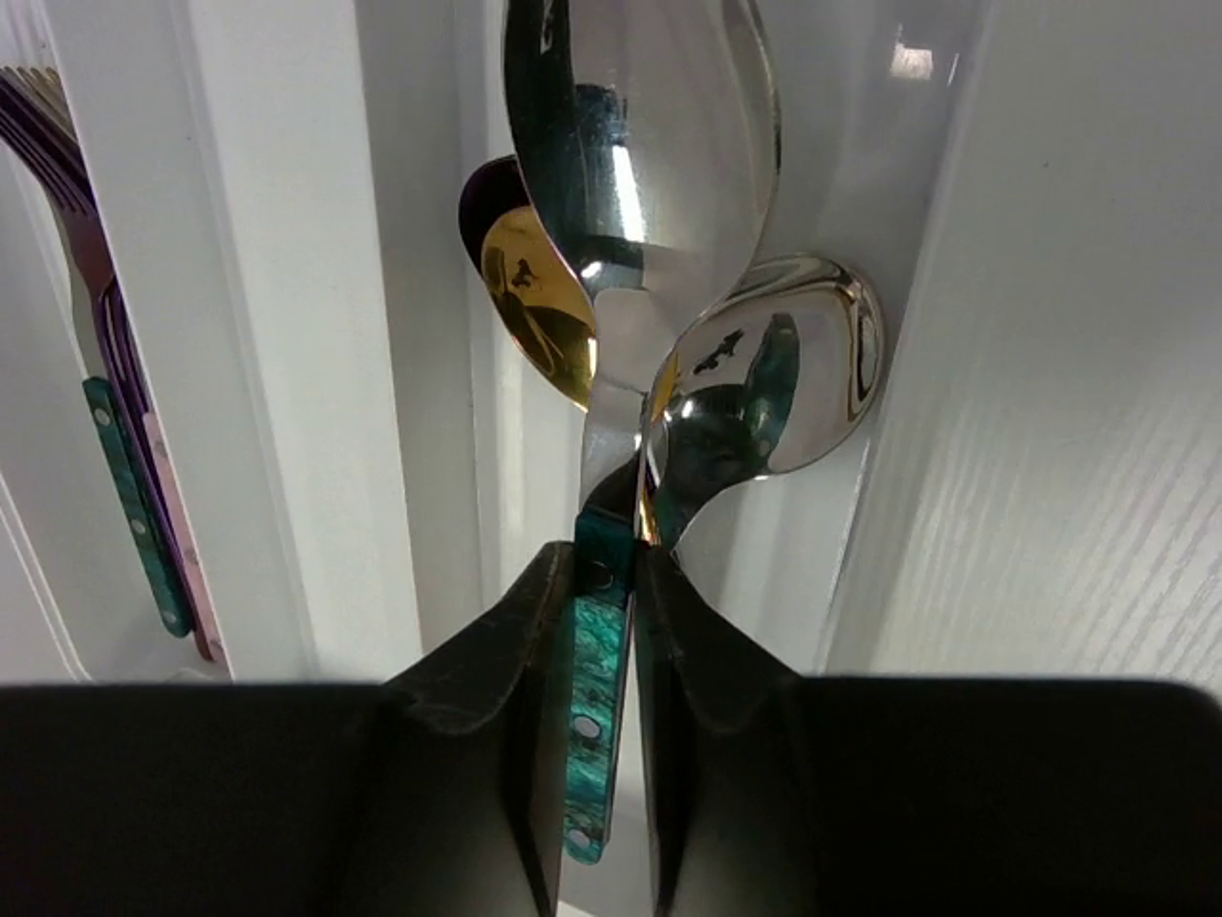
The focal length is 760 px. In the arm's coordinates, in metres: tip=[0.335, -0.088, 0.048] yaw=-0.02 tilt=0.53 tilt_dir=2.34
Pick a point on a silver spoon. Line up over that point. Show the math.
Silver spoon: at (770, 381)
Spot straight below the gripper: (604, 560)
Gap right in the picture: about 0.025 m
Gap up in the picture: about 0.034 m
Picture right, in the arm's axes = (cos(yaw), sin(yaw)) = (cos(-0.02), sin(-0.02)) = (1.000, -0.020)
Picture up, in the arm's axes = (-sin(yaw), cos(yaw)) = (0.020, 1.000)
Move = gap right * picture right + gap up * picture up = 0.025 * (1.000, -0.020) + 0.034 * (0.020, 1.000) = (0.026, 0.034) m
Target = tip + move = (0.335, -0.088) + (0.026, 0.034) = (0.361, -0.054) m
Length of the move = sqrt(0.026^2 + 0.034^2) = 0.043 m
Lined up before moving (within 0.02 m)? 0.043 >= 0.02, so no
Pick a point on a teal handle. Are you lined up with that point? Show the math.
Teal handle: at (149, 545)
Spot straight below the gripper: (604, 560)
Gap right in the picture: about -0.196 m
Gap up in the picture: about -0.068 m
Picture right, in the arm's axes = (cos(yaw), sin(yaw)) = (cos(-0.02), sin(-0.02)) = (1.000, -0.020)
Picture up, in the arm's axes = (-sin(yaw), cos(yaw)) = (0.020, 1.000)
Move = gap right * picture right + gap up * picture up = -0.196 * (1.000, -0.020) + (-0.068) * (0.020, 1.000) = (-0.197, -0.064) m
Target = tip + move = (0.335, -0.088) + (-0.197, -0.064) = (0.138, -0.152) m
Length of the move = sqrt((-0.197)^2 + (-0.064)^2) = 0.207 m
Lined up (within 0.02 m)? 0.207 >= 0.02, so no
